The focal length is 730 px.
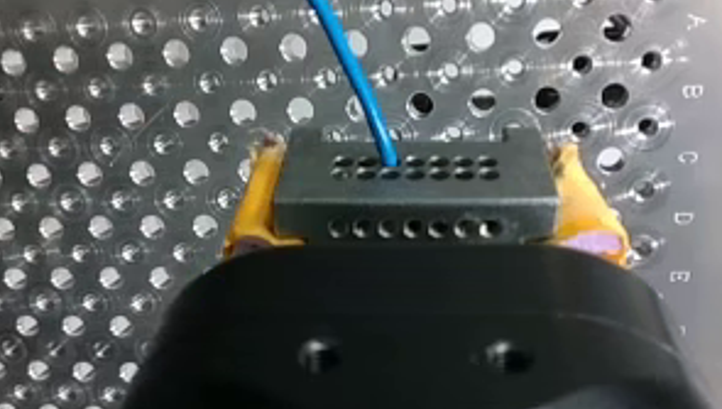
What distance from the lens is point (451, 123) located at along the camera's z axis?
237 millimetres

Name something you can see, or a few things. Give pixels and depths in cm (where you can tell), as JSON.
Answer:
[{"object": "black connector", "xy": [419, 182], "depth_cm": 12.5}, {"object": "thin blue cable", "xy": [346, 42]}]

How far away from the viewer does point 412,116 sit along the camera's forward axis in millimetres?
239

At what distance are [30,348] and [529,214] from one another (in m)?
0.245

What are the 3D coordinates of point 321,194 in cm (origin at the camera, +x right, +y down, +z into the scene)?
(-0.7, -0.2, 12.3)

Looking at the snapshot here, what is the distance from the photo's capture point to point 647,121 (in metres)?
0.226

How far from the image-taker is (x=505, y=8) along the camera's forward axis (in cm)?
22.4

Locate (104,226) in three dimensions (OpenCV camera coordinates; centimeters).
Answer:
(-9.4, 0.8, 27.4)

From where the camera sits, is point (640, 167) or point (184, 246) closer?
point (640, 167)

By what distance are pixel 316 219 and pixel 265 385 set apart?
0.174 feet

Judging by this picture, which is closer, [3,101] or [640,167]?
[640,167]

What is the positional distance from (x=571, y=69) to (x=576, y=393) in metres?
0.172

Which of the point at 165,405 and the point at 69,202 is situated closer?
the point at 165,405

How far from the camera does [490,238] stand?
0.124 meters

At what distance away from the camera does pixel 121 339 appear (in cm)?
28.7

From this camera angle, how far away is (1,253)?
0.286 meters

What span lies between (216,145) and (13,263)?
0.097 meters

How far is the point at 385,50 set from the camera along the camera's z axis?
0.234 m
